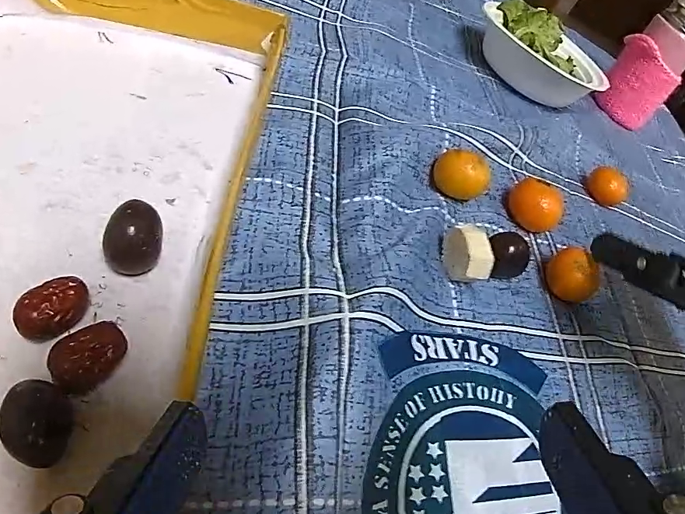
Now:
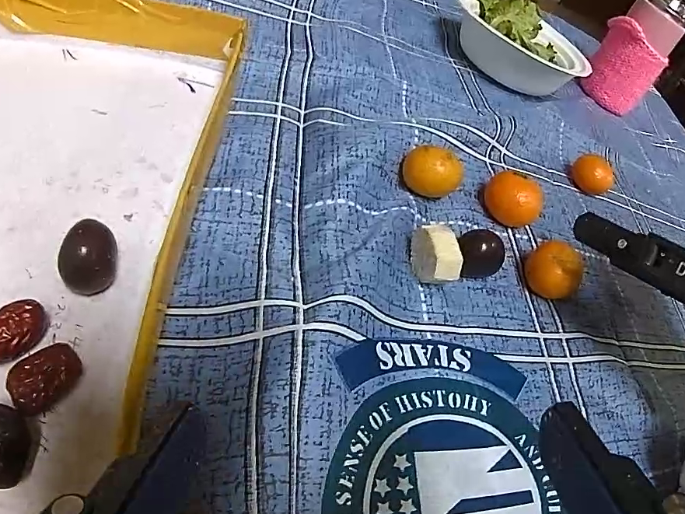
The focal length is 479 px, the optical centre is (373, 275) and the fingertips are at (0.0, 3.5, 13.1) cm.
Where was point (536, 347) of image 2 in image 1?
[556, 347]
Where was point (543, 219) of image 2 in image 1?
[562, 226]
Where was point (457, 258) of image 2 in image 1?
[489, 257]
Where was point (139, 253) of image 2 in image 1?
[182, 237]
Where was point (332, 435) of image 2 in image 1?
[373, 421]
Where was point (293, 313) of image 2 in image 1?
[338, 302]
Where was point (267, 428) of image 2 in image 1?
[317, 411]
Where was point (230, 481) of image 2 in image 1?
[279, 462]
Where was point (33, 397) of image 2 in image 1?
[78, 374]
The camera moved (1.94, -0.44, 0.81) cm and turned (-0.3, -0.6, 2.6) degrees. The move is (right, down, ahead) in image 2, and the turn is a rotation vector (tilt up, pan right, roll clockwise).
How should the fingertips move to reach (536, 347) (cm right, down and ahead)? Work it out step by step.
Same point in image 1: (556, 347)
Lens distortion: too large to triangulate
Depth ≈ 24.2 cm
Right of the camera ≈ 8.7 cm
Down from the camera ≈ 3.8 cm
From the fingertips = (right, down, depth) − fingertips = (8.7, 3.8, 24.2) − (0.0, 3.5, 13.1) = (8.7, 0.3, 11.1) cm
If I closed now, would that point be between the fingertips? no
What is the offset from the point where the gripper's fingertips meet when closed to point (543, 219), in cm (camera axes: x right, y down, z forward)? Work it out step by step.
Same point in image 1: (562, 226)
Lens distortion: too large to triangulate
Depth ≈ 31.3 cm
Right of the camera ≈ 11.7 cm
Down from the camera ≈ -3.8 cm
From the fingertips = (right, down, depth) − fingertips = (11.7, -3.8, 31.3) − (0.0, 3.5, 13.1) = (11.7, -7.3, 18.2) cm
If I closed now, would that point be between the fingertips? no
